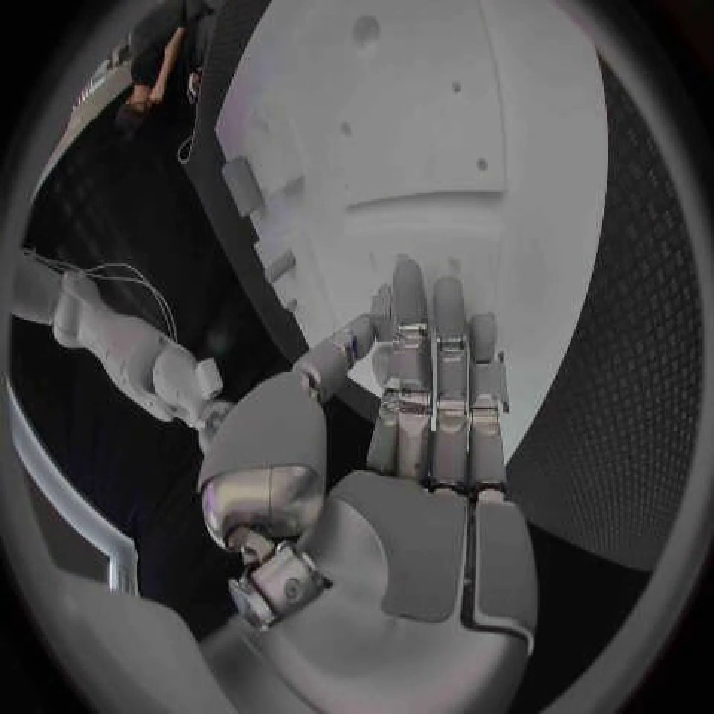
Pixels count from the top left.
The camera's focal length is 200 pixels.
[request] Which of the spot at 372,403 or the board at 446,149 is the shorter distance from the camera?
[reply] the board at 446,149
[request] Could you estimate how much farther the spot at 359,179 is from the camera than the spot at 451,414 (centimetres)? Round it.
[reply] 2 cm
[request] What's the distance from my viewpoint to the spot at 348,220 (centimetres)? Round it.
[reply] 15 cm
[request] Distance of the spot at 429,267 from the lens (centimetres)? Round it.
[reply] 12 cm
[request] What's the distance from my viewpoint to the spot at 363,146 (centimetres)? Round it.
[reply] 10 cm
